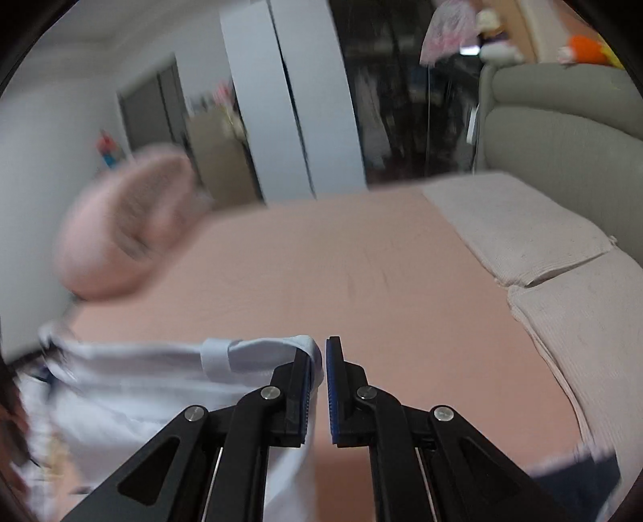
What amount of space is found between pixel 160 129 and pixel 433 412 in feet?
8.57

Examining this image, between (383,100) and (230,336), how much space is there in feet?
5.33

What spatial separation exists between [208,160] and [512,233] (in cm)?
190.1

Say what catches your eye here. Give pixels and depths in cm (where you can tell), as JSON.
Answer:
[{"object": "grey headboard", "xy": [562, 136]}, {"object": "shirt", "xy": [132, 386]}, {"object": "bed", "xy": [362, 273], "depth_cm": 49.7}, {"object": "pink blanket", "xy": [123, 229], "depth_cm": 60.3}]

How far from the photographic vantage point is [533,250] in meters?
0.36

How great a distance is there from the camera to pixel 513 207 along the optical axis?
494 mm

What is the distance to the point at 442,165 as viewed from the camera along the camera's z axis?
1485 mm

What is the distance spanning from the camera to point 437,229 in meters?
0.59

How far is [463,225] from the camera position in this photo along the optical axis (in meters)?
0.54

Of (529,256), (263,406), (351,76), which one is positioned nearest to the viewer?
(263,406)

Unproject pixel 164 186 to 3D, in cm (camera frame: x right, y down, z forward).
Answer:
(-63.9, -38.2, 80.3)

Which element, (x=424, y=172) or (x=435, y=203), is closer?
(x=435, y=203)

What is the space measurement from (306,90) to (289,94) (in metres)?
0.11

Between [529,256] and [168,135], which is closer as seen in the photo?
[529,256]

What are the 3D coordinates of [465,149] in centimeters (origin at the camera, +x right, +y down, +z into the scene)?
(102.4, -93.9, 138.1)

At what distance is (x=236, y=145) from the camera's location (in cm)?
151.4

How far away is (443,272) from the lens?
17.64 inches

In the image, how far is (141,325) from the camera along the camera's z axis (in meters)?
0.50
